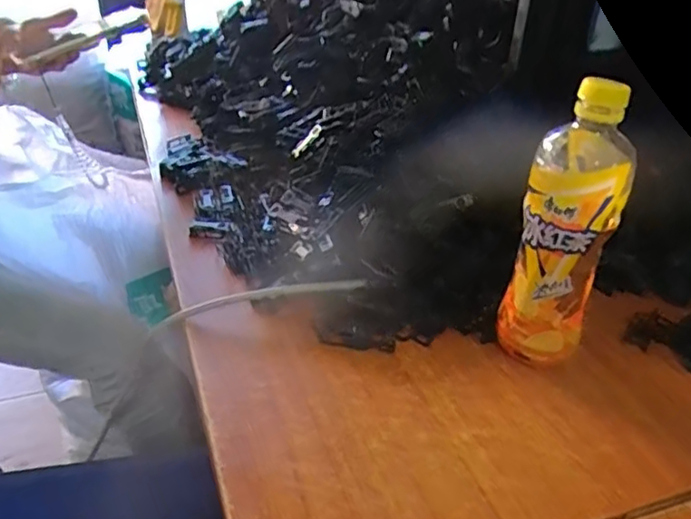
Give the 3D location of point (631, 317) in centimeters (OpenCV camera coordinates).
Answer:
(26.0, 5.2, 56.0)

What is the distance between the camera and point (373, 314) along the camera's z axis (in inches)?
20.33

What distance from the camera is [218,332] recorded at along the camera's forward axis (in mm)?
513

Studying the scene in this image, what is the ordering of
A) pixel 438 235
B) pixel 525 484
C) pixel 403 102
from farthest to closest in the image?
pixel 403 102 → pixel 438 235 → pixel 525 484

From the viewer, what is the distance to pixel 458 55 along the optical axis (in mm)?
722

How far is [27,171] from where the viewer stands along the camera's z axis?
0.95 m

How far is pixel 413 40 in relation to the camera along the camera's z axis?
74.1 cm

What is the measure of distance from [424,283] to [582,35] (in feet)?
1.25

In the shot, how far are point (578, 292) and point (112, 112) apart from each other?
1.42m

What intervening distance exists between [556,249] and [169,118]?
0.72 metres

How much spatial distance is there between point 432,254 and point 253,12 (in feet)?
2.22

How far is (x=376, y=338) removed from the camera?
520 millimetres

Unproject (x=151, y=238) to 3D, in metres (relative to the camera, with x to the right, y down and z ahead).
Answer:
(-0.311, -0.034, 0.988)

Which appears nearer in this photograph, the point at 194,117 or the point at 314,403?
the point at 314,403

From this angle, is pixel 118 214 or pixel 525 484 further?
pixel 118 214

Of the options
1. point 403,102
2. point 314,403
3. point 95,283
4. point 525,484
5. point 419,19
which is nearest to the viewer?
point 525,484

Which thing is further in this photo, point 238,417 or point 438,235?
point 438,235

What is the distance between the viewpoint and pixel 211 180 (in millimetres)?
740

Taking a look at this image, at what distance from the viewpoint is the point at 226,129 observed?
0.83 m

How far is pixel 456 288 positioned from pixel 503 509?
8.48 inches

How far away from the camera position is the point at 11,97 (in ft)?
2.99

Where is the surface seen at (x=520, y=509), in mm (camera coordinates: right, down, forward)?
(109, 157, 386)

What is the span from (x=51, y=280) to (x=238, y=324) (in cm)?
41.9
